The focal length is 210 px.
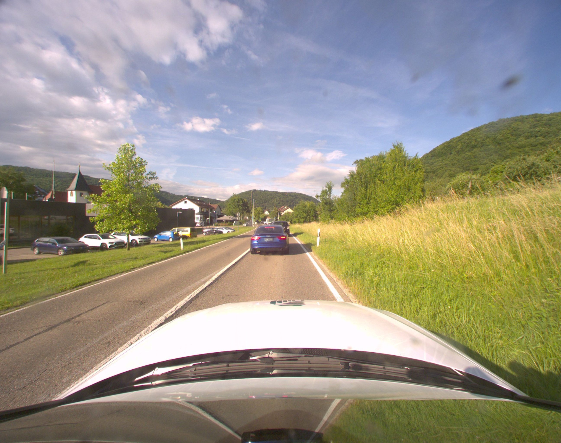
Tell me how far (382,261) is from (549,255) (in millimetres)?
3305

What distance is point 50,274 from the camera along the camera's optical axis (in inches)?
297

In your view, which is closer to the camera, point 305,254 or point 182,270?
point 182,270

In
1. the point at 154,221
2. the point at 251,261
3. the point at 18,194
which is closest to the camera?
the point at 251,261

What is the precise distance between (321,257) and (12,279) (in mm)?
10793

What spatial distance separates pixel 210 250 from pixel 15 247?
2642cm

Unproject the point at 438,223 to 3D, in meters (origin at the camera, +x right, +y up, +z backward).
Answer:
(6.03, -0.11, -8.24)

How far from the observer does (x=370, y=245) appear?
28.8ft

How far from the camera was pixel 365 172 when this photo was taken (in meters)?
19.2

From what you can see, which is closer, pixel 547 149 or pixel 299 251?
pixel 299 251

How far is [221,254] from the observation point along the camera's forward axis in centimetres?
983

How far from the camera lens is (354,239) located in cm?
1060

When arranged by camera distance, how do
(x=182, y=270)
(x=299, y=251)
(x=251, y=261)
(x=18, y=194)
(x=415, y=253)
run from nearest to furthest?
1. (x=415, y=253)
2. (x=182, y=270)
3. (x=251, y=261)
4. (x=299, y=251)
5. (x=18, y=194)

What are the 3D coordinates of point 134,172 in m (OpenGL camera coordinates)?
(-10.96, 3.42, -15.36)

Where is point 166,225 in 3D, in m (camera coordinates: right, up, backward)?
(-25.68, -1.01, -45.59)

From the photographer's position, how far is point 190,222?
53.6 m

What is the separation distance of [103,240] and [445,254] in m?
26.9

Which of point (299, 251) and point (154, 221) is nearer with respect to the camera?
point (299, 251)

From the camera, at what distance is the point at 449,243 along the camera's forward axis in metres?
4.76

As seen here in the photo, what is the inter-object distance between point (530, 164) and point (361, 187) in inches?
856

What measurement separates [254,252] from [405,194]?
9.35 m

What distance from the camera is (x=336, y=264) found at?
6804 millimetres

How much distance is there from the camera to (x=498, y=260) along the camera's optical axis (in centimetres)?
377
